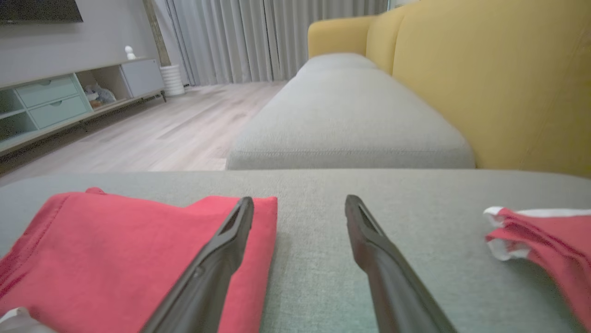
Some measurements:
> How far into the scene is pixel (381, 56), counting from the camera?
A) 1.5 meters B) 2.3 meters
A)
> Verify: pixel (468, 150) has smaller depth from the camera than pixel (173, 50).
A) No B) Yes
B)
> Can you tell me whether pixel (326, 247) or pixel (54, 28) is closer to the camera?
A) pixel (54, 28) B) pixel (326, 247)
B)
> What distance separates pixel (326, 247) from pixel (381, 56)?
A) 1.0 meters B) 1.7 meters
B)
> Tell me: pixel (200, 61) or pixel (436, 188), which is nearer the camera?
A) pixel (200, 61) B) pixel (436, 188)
B)
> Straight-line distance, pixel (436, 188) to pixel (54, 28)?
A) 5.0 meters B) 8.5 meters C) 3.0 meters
C)
